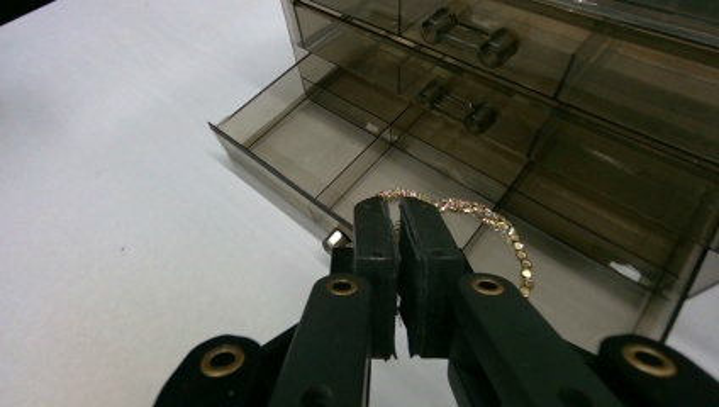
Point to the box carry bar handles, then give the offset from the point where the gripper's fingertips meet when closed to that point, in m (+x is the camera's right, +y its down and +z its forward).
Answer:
(470, 39), offset (0.032, -0.066, 0.021)

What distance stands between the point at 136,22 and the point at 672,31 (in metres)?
0.396

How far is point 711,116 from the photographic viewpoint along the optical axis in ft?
0.346

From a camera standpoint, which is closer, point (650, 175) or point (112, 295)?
point (650, 175)

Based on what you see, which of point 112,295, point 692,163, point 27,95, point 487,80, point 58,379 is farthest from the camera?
point 27,95

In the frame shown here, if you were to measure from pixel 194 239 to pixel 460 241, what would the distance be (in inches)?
5.57

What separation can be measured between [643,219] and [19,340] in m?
0.285

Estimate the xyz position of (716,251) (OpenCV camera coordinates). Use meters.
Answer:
(0.128, 0.017, 0.131)

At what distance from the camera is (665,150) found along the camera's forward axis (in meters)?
0.119

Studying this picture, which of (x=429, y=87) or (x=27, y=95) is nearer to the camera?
(x=429, y=87)

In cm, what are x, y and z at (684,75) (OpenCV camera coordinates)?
(9.2, -3.6, 10.3)

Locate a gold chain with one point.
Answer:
(501, 229)

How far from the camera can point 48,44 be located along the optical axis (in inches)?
13.13

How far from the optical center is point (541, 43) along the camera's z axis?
0.405ft

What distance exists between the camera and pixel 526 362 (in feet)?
0.164

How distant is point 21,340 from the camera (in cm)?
17.8

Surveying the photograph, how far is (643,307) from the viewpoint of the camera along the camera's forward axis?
0.519 ft

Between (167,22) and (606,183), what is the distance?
0.367 meters

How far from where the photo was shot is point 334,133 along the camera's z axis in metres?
0.233
